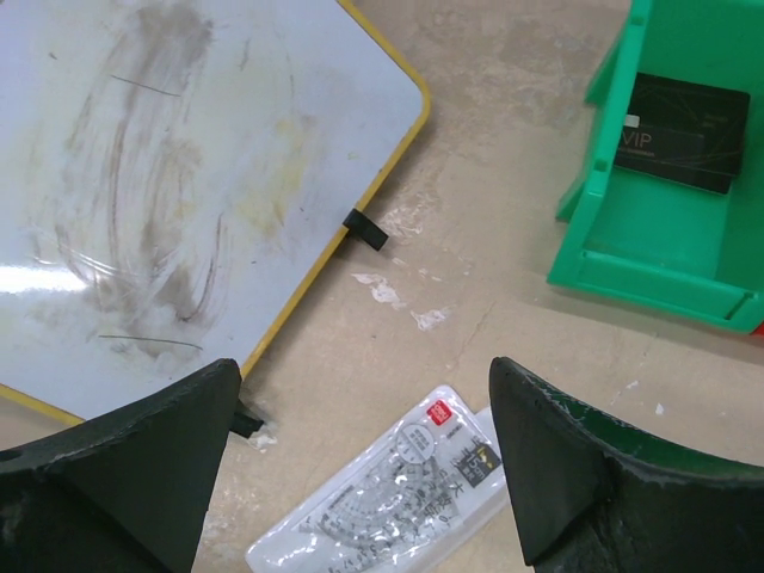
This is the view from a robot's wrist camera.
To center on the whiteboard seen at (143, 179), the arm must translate left.
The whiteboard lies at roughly 25.6 cm from the camera.
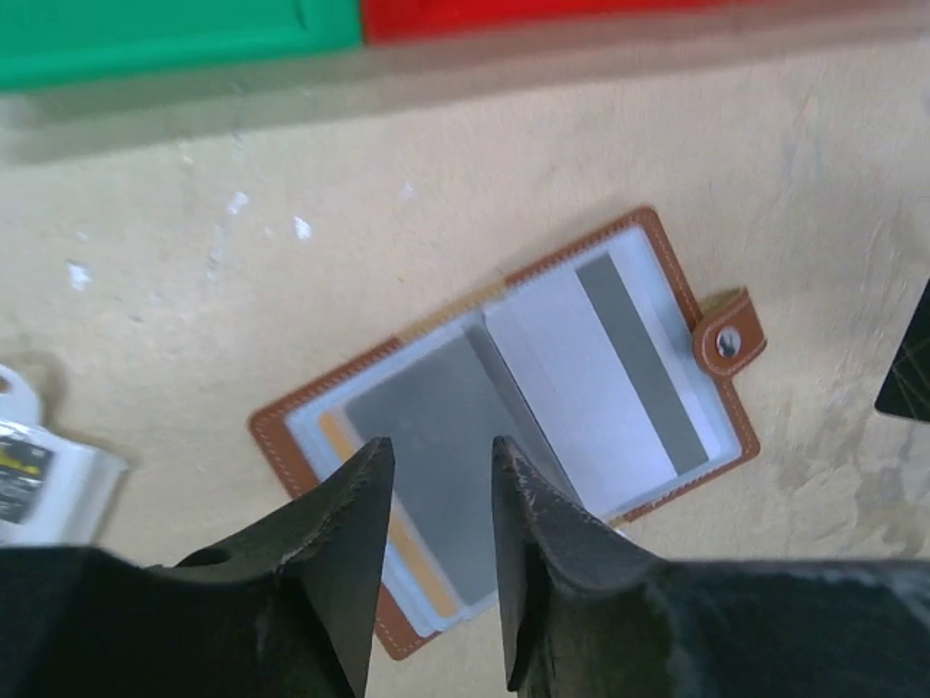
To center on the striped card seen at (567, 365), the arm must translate right.
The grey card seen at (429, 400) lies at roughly 19.8 cm from the camera.
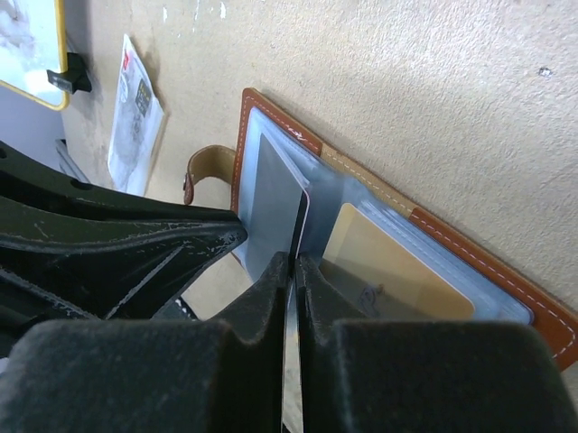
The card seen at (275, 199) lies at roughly 15.8 cm from the camera.
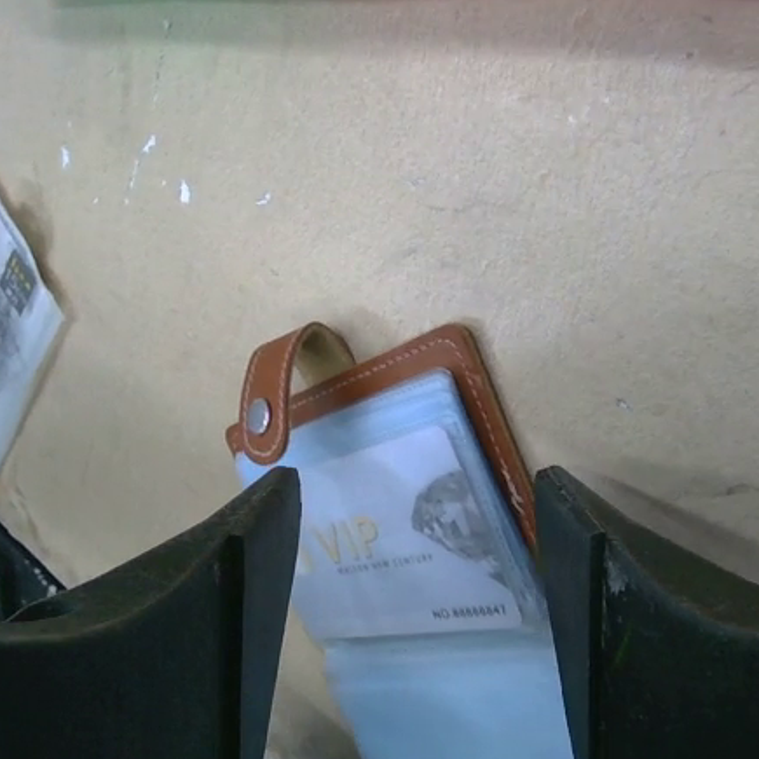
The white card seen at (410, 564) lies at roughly 18.7 cm from the camera.
